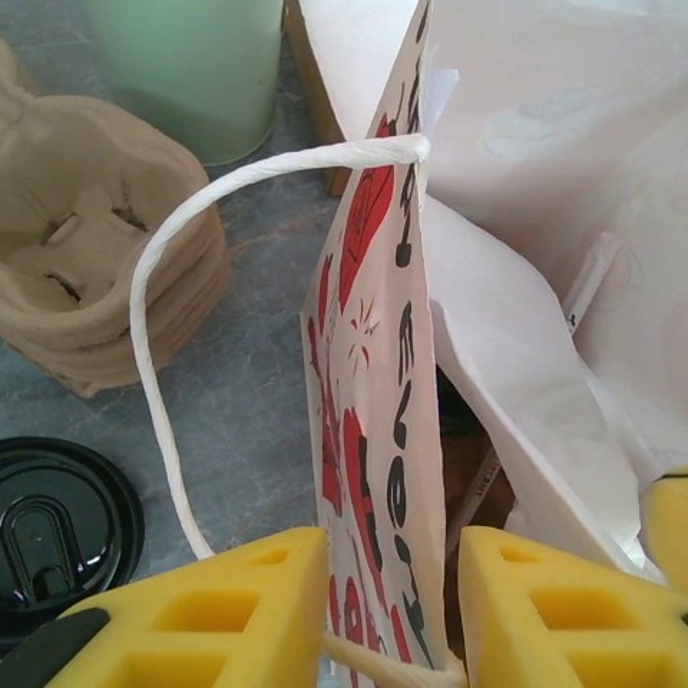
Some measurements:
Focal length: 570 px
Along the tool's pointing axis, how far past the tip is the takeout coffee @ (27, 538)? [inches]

4.5 in.

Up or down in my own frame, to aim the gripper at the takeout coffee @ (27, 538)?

Down.

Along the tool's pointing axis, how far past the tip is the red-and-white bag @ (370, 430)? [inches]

1.6 in.

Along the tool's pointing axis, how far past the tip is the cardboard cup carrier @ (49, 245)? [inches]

7.4 in.

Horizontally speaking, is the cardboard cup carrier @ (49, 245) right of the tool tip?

Nope.

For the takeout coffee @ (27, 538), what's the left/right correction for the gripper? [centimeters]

16.3 cm left.

